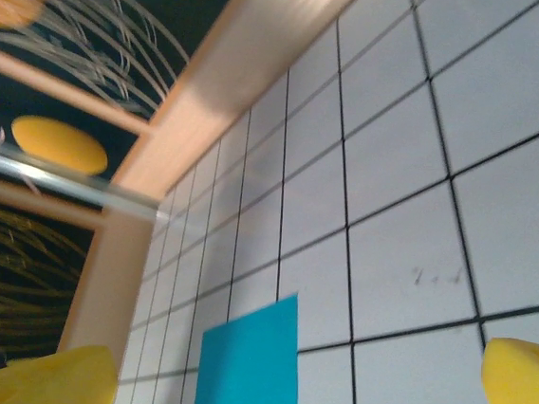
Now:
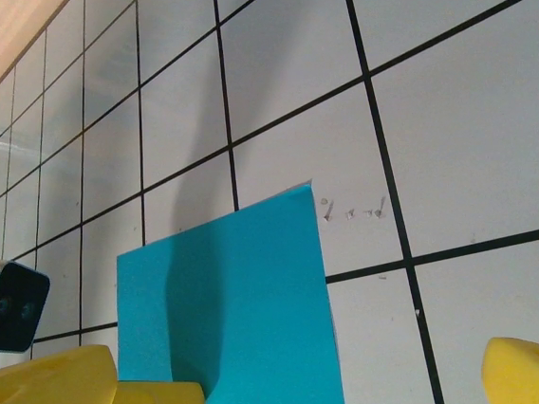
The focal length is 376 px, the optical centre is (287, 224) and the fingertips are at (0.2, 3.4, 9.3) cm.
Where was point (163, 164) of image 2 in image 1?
[297, 238]
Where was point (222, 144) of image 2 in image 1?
[341, 225]
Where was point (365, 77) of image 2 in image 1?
[449, 178]
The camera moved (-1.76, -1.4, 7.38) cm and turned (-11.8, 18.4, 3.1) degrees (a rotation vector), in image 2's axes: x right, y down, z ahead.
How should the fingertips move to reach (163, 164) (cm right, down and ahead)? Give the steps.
Same point in image 1: (297, 238)
Lens distortion: small
Without the rotation = (297, 238) rotated by (11.8, -18.4, -3.1) degrees = (170, 161)
Shift in x = 170 − 163 = 7 px, too small to triangulate
Estimated depth ≈ 29.2 cm
Right of the camera = (x − centre x) × depth / focal length = (163 − 287) × 29.2 / 376 = -9.6 cm
Down from the camera = (y − centre y) × depth / focal length = (164 − 224) × 29.2 / 376 = -4.7 cm
Offset = (right, down, depth) − fingertips = (-9.6, -4.7, 29.2) − (0.2, 3.4, 9.3) = (-9.8, -8.1, 19.9) cm
Between the fingers? no
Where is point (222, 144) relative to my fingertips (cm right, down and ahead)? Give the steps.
Same point in image 1: (341, 225)
Lens distortion: small
Without the rotation = (341, 225) rotated by (11.8, -18.4, -3.1) degrees = (216, 146)
Shift in x = 216 − 222 = -6 px, too small to triangulate
Estimated depth ≈ 25.6 cm
Right of the camera = (x − centre x) × depth / focal length = (222 − 287) × 25.6 / 376 = -4.4 cm
Down from the camera = (y − centre y) × depth / focal length = (144 − 224) × 25.6 / 376 = -5.4 cm
Offset = (right, down, depth) − fingertips = (-4.4, -5.4, 25.6) − (0.2, 3.4, 9.3) = (-4.6, -8.8, 16.3) cm
Between the fingers? no
